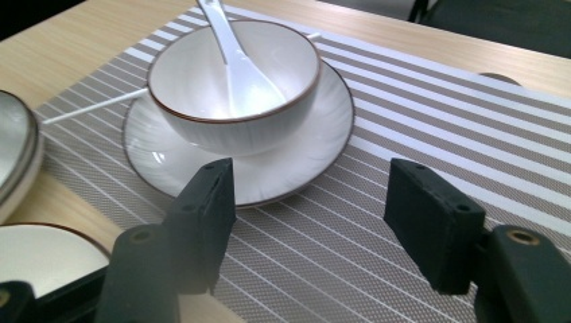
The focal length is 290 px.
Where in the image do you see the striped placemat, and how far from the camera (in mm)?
[416, 135], 249 mm

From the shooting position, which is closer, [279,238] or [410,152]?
[279,238]

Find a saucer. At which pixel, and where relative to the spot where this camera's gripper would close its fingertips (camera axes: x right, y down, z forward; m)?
(310, 158), offset (0.011, -0.008, 0.116)

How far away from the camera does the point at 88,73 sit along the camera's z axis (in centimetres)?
32.4

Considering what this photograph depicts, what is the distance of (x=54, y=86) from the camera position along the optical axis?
313mm

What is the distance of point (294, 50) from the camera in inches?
8.62

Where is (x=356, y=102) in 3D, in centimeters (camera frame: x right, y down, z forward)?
(6.7, -5.4, 27.6)

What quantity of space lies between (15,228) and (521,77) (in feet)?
1.30

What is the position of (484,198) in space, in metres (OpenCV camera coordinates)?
(0.144, 0.028, 0.210)

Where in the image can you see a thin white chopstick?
[94,105]

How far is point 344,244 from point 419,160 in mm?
95

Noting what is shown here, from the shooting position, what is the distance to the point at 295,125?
19.1cm

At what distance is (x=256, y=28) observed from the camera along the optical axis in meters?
0.23

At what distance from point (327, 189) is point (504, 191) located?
0.13 meters

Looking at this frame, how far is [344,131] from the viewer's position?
0.717 feet

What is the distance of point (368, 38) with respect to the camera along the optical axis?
34.2 centimetres

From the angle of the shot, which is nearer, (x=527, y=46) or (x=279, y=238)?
(x=279, y=238)

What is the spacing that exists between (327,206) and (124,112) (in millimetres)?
215

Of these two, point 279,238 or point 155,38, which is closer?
point 279,238

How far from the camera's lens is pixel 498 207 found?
0.673ft

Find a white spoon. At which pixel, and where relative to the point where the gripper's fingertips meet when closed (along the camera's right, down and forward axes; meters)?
(232, 66), offset (-0.049, -0.079, 0.114)

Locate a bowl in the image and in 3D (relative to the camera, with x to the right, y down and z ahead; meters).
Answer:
[189, 78], at (-0.074, -0.064, 0.227)
